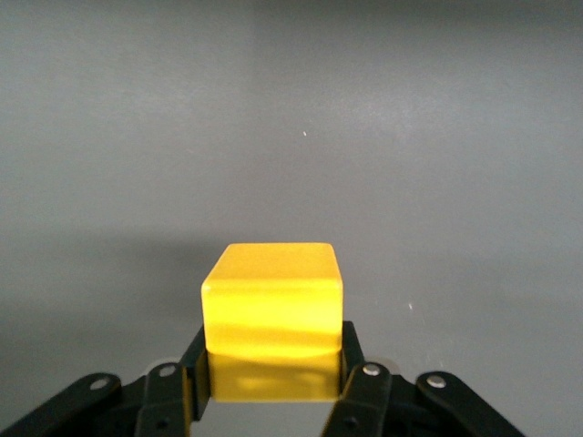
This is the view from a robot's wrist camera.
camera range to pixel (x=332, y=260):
14.8 cm
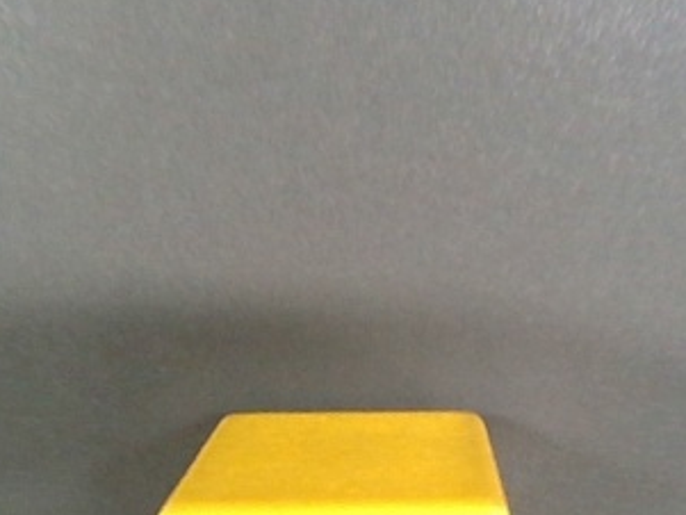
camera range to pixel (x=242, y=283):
17.5 cm
